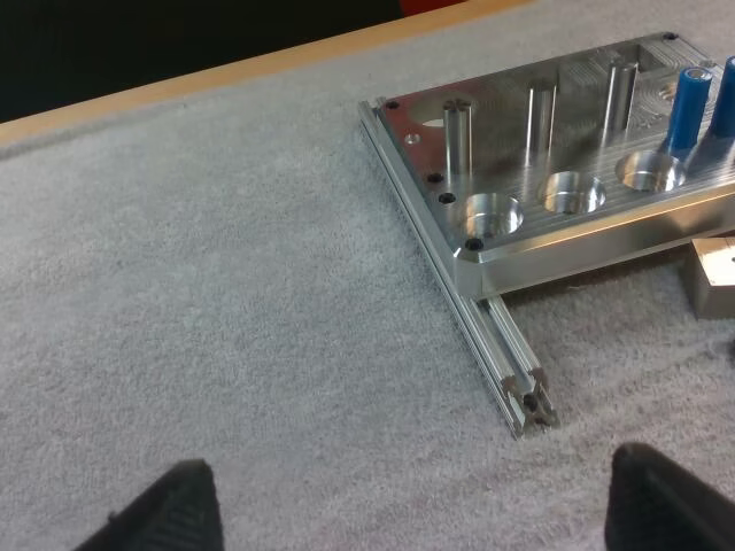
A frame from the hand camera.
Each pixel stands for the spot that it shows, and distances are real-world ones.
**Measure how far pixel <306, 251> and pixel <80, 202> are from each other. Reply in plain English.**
Estimated: 20.5 centimetres.

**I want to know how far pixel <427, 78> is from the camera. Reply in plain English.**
Roughly 64.9 centimetres from the viewpoint.

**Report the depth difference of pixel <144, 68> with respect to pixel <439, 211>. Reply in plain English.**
58.1 centimetres farther.

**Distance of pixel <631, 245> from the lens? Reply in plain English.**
Roughly 42.1 centimetres.

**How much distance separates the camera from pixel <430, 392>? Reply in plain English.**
Maybe 40.1 centimetres.

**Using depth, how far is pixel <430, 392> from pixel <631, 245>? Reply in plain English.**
Close to 15.0 centimetres.

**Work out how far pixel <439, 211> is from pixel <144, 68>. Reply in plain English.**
Around 74.2 centimetres, point to point.

